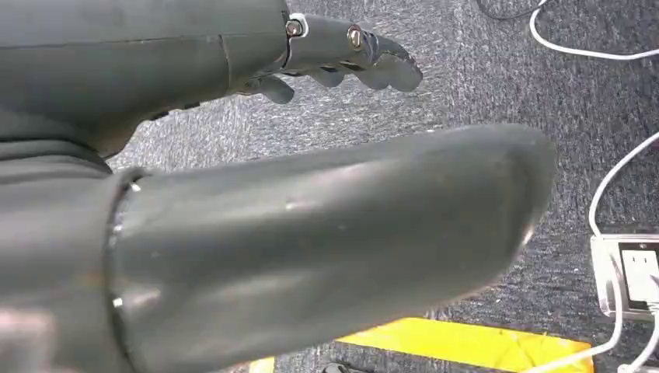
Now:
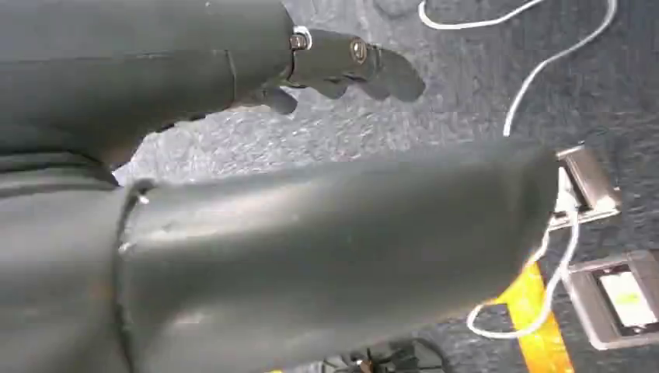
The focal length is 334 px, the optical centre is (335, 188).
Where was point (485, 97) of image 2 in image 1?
[582, 143]
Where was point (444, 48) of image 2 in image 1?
[548, 72]
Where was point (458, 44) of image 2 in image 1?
[566, 72]
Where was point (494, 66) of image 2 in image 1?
[604, 109]
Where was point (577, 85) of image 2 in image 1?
out of view
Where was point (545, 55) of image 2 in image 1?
out of view
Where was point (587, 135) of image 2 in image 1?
out of view
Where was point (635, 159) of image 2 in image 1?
out of view
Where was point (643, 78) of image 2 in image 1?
out of view
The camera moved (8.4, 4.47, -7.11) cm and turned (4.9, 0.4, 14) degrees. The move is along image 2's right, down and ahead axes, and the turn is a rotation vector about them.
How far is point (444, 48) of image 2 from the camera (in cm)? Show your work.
In image 1: (548, 72)
Lens distortion: small
Without the rotation = (548, 72) rotated by (-4.9, -0.4, -14) degrees = (508, 58)
Shift in x = 508 − 444 = 64 px
Pixels from centre = 508 − 335 = 173 px
Depth = (focal length × move right − pixels from centre × move ahead) ÷ shift = (334 × 8.4 − 173 × (-7.11)) ÷ 64 = (2805.6 − (-1230.03)) ÷ 64 = 4035.63 ÷ 64 = 63.1 cm
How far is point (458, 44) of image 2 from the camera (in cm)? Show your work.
In image 1: (566, 72)
Lens distortion: small
Without the rotation = (566, 72) rotated by (-4.9, -0.4, -14) degrees = (525, 54)
Shift in x = 525 − 458 = 67 px
Pixels from centre = 525 − 335 = 190 px
Depth = (focal length × move right − pixels from centre × move ahead) ÷ shift = (334 × 8.4 − 190 × (-7.11)) ÷ 67 = (2805.6 − (-1350.9)) ÷ 67 = 4156.5 ÷ 67 = 62.0 cm
